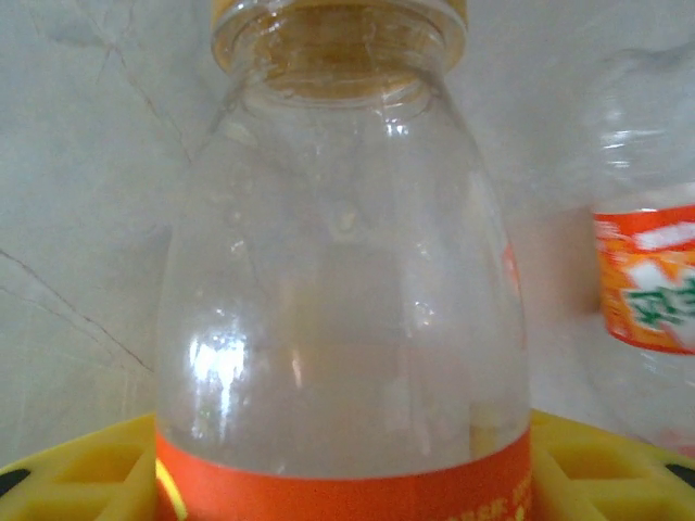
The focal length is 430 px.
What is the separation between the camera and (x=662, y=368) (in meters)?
0.167

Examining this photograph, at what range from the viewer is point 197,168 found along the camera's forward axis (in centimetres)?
10.4

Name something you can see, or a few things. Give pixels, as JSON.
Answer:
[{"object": "clear plastic bottle", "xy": [341, 271]}]

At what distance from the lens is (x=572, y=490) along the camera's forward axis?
0.187 ft

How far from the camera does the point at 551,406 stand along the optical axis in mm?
147

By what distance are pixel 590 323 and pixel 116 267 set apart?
0.509 ft

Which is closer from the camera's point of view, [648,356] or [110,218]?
[110,218]

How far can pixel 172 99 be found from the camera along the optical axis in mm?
107

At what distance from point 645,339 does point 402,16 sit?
0.365 ft

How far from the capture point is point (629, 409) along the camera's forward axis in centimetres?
16.0

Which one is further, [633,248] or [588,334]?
[588,334]

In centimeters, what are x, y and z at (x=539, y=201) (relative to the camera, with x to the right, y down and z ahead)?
(6.8, -2.1, 14.7)

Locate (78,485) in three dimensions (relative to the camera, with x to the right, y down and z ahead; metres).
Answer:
(-0.037, 0.031, 0.059)

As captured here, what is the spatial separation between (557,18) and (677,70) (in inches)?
2.55

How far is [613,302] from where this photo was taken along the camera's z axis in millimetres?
132

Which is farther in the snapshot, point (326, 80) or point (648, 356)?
point (648, 356)

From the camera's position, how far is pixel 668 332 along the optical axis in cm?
11.7

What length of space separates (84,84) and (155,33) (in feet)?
0.071
